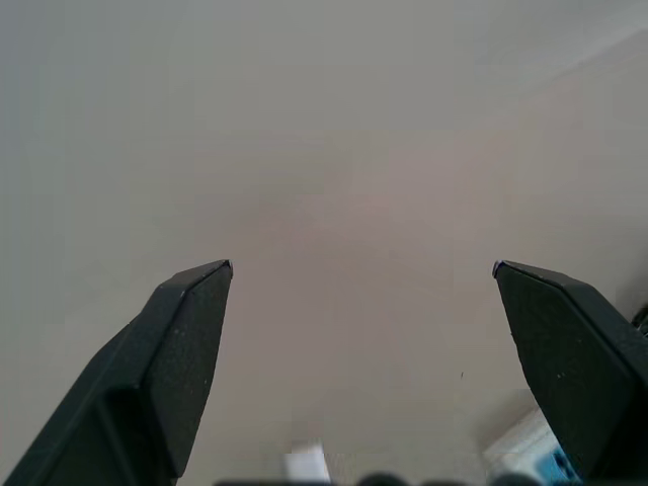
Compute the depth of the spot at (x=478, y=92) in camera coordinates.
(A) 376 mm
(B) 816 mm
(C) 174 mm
A
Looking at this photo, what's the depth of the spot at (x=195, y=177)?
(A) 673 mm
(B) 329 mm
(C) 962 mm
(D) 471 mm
B
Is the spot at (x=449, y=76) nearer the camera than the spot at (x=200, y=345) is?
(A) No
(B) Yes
A
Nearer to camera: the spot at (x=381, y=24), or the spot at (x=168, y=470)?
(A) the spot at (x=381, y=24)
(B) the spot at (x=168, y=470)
B
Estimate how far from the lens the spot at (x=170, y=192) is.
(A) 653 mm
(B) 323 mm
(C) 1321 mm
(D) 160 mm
B
